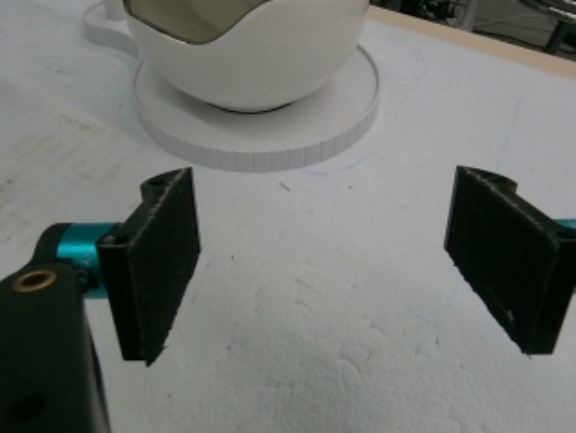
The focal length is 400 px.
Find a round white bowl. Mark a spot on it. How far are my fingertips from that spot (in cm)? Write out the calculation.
Where the fingertips would meet: pixel (322, 238), depth ≈ 11.2 cm
Round white bowl: pixel (250, 69), depth ≈ 19.0 cm
Forward = object depth − fingertip depth = 19.0 − 11.2 = 7.8 cm
Right of the fingertips ≈ -2.8 cm
Down from the fingertips ≈ -7.7 cm
Straight-line distance = √(forward² + right² + down²) = √(7.8² + (-2.8)² + (-7.7)²) = 11.3 cm
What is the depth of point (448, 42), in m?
0.331
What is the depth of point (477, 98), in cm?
27.9
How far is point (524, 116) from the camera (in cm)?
26.8
